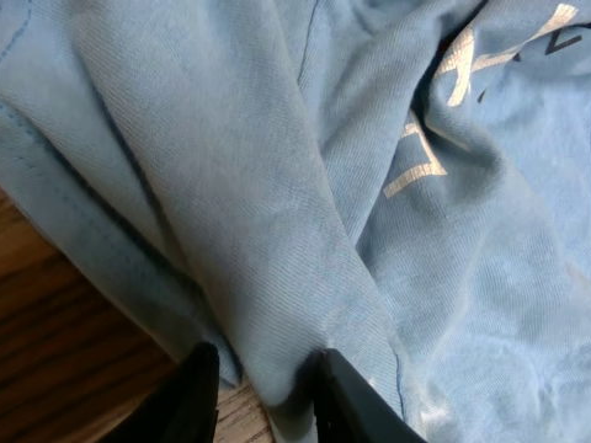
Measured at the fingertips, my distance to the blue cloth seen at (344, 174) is 5 centimetres.
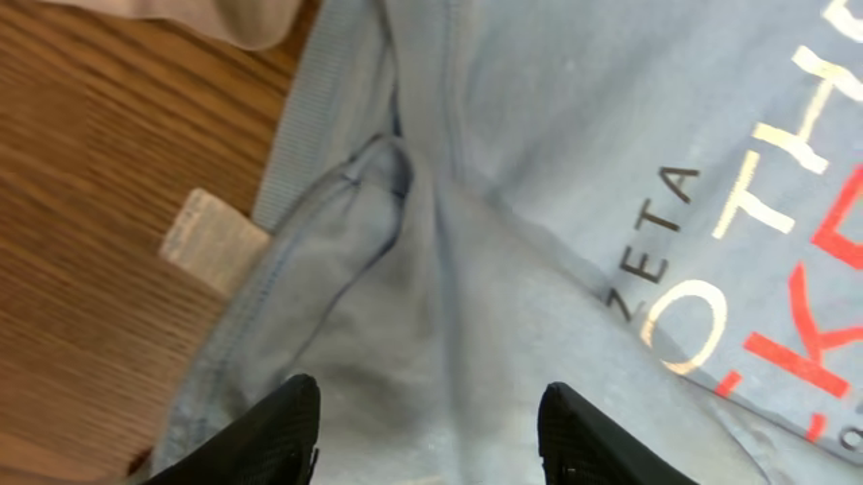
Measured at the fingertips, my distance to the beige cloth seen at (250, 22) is 10 centimetres.
